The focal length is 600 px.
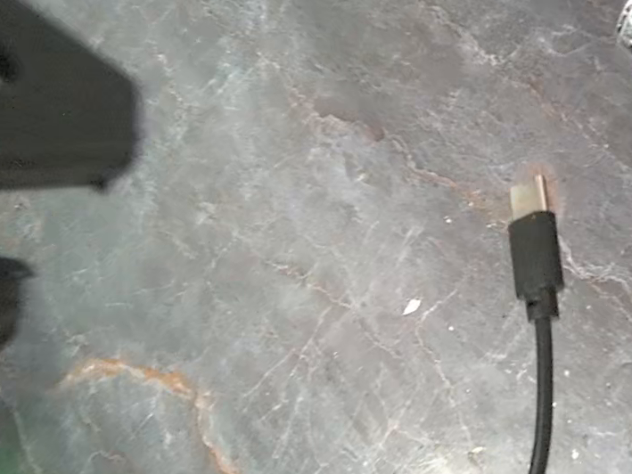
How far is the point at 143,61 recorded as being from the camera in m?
0.336

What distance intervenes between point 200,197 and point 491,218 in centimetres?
13.7

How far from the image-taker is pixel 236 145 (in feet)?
0.928

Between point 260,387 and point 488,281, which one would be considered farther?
point 260,387

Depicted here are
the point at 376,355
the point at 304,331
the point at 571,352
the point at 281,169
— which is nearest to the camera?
the point at 571,352

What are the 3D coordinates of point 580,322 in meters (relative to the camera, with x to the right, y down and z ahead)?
(0.081, 0.025, 0.172)

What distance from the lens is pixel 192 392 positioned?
0.862 ft

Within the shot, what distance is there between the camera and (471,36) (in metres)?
0.222

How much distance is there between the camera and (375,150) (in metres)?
0.236

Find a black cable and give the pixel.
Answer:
(545, 397)

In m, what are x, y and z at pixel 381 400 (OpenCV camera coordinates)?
(0.024, 0.052, 0.210)

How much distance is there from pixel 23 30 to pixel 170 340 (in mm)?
202

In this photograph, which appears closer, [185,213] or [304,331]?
[304,331]

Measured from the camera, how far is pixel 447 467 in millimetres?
190

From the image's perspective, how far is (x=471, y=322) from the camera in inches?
7.69

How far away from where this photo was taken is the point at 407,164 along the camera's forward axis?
8.90 inches

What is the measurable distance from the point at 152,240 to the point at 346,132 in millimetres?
102

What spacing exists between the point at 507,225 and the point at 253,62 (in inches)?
5.73
